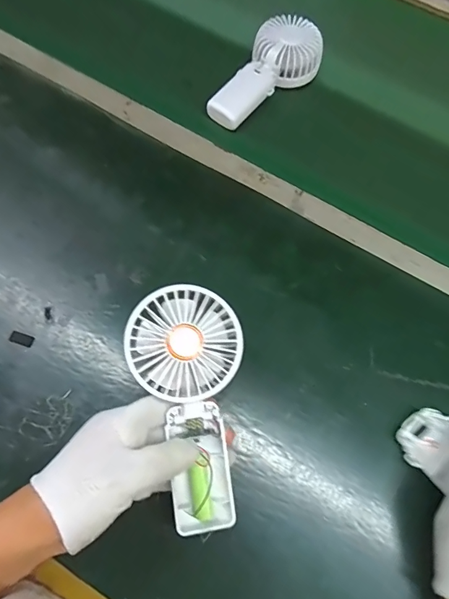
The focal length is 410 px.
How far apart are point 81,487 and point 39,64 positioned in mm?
484

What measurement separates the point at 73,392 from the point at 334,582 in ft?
0.889

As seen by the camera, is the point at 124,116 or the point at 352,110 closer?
the point at 124,116

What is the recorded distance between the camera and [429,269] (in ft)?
1.426

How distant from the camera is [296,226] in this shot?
0.443 metres

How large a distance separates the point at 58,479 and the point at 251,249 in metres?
0.275

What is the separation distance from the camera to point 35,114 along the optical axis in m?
0.479

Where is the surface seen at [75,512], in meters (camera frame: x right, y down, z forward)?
(-0.096, 0.138, 0.265)

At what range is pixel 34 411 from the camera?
0.370m

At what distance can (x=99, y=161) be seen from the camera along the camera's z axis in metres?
0.461

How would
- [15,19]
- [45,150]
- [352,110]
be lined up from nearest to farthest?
1. [45,150]
2. [352,110]
3. [15,19]

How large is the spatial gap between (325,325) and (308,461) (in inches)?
5.01

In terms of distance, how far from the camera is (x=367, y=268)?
0.424m

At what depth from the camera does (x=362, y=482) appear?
358 mm

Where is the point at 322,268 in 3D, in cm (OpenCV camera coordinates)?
(10.1, -3.2, 42.4)

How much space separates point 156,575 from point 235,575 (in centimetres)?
6.4

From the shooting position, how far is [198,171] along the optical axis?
1.528 ft

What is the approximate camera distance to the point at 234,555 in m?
0.337

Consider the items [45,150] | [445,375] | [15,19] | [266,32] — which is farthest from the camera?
[15,19]

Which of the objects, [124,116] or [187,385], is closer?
[187,385]

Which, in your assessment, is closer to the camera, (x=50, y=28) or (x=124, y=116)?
(x=124, y=116)

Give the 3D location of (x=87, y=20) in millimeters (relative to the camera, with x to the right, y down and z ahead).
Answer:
(-340, -693, 1020)

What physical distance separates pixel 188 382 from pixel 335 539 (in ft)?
0.602
